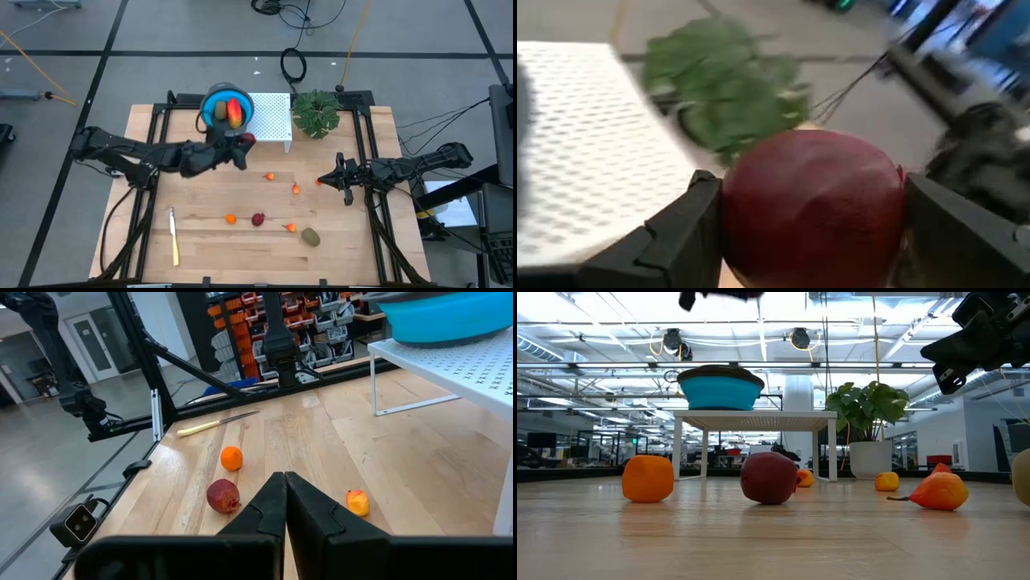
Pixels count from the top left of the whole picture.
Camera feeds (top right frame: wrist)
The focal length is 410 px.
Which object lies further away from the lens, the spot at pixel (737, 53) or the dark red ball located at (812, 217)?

spot at pixel (737, 53)

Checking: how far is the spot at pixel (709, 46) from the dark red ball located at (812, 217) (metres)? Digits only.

0.335

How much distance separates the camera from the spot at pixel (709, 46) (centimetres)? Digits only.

39.8

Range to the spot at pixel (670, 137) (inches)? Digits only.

15.2

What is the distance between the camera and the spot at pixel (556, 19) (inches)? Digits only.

81.0

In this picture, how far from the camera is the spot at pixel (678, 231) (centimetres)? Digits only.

7.4

